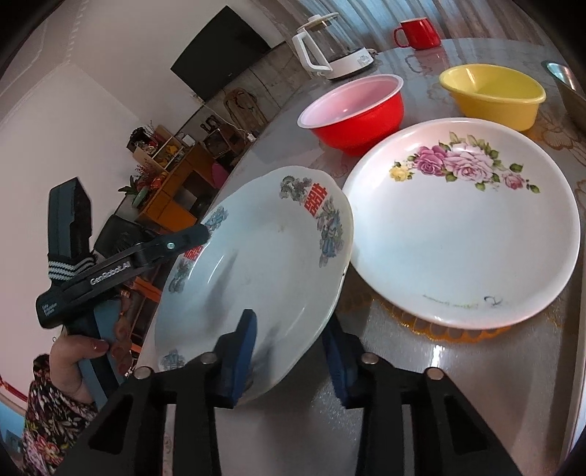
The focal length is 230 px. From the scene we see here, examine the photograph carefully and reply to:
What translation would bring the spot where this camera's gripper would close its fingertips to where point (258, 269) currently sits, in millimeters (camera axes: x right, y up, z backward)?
(-23, 26, -41)

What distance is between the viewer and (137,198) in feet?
7.222

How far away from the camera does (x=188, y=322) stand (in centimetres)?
17.1

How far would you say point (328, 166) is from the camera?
0.747ft

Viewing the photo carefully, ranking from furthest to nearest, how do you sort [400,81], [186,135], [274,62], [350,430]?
[186,135]
[274,62]
[400,81]
[350,430]

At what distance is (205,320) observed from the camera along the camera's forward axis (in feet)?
0.560

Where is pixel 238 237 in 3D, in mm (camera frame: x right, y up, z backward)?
(-44, 15, -197)

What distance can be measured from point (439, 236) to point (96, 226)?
10.189 ft

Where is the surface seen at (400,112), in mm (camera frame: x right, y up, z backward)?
(102, 129, -154)

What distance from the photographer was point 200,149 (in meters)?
2.525

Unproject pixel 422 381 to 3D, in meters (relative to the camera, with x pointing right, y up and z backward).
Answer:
(0.049, -0.046, -0.061)

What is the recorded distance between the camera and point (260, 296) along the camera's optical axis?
154mm

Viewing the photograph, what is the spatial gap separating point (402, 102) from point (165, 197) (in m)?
2.673

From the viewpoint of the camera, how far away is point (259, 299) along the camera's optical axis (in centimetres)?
15.3

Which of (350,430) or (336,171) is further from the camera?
(336,171)

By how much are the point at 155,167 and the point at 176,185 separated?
1.577ft

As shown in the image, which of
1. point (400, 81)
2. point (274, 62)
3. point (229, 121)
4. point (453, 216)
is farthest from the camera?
point (229, 121)

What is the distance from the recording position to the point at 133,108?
2.129m

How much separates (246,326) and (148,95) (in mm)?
3264

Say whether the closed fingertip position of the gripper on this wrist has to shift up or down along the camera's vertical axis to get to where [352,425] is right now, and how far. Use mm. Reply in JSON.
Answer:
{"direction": "down", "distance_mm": 50}

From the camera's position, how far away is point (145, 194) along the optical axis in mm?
2246

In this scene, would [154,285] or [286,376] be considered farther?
[154,285]

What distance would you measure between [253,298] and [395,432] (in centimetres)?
12.9

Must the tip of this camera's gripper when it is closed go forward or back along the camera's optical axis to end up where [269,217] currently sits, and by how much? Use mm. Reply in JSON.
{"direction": "forward", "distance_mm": 52}

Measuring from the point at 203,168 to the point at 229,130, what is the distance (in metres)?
0.692

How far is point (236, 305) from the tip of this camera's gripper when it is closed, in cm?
5.1

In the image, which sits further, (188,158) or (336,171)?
(188,158)
